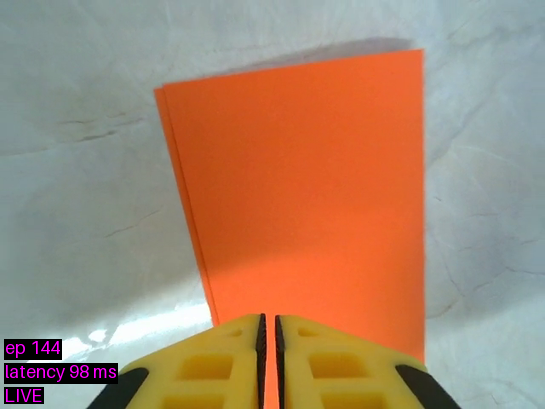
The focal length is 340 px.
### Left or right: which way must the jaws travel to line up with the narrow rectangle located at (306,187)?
right

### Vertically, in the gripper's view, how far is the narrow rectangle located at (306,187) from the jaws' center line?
About 2.6 cm up.

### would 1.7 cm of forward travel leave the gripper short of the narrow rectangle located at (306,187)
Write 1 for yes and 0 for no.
1

